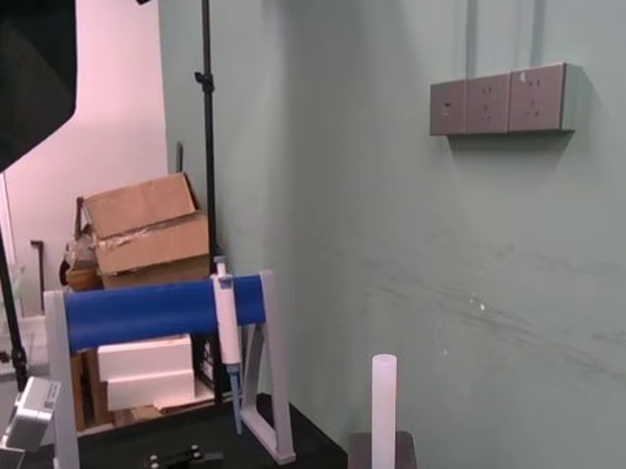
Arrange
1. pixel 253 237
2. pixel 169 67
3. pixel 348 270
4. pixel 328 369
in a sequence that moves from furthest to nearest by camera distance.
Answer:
pixel 169 67 → pixel 253 237 → pixel 328 369 → pixel 348 270

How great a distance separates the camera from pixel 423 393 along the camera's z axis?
1.020 m

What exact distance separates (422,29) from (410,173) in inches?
10.33

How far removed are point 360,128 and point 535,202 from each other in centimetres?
48.9

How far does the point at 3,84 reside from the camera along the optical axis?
1167 millimetres

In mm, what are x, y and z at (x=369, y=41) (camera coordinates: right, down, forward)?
(120, -404, 1104)

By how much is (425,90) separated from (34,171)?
2130 mm

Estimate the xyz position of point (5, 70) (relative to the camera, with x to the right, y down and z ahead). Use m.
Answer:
(-0.656, -0.350, 1.172)

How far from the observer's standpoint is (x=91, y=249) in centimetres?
203.5

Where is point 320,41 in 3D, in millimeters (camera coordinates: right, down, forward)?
(21, -465, 1278)

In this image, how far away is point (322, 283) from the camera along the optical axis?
1354 millimetres

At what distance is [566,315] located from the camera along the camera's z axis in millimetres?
725

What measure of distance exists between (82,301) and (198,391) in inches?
51.54

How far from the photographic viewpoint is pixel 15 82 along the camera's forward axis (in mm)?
1182

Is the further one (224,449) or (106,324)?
(224,449)

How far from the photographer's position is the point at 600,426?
2.246 feet

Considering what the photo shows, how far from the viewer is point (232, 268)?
6.342 feet

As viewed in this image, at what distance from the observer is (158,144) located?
269.4 centimetres

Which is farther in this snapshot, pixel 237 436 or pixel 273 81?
pixel 273 81

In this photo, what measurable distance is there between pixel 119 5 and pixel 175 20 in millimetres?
372

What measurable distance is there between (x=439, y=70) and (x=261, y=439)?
69.7 cm

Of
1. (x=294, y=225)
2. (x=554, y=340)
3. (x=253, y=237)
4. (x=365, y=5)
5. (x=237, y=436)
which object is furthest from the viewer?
(x=253, y=237)

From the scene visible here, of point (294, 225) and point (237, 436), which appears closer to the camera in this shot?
point (237, 436)
